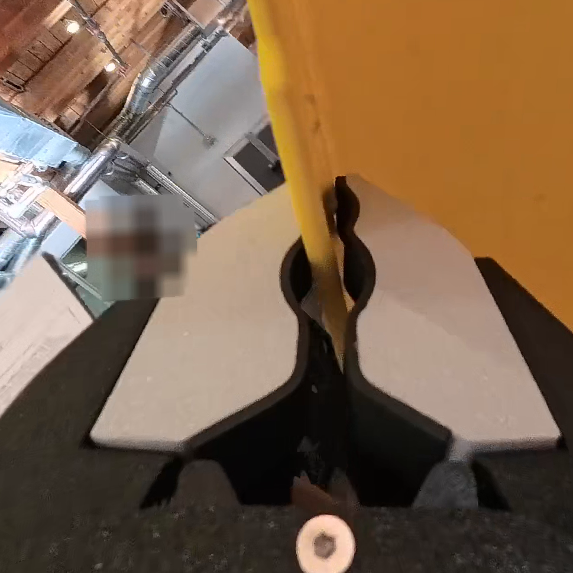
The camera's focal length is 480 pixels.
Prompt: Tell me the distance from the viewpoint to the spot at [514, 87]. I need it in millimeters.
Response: Approximately 170 millimeters.

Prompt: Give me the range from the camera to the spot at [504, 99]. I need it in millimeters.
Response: It's 173 millimeters away.

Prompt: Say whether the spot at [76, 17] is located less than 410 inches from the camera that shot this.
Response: yes

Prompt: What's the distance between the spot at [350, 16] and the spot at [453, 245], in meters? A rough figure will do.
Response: The distance is about 0.10 meters.

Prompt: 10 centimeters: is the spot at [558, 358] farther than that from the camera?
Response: no

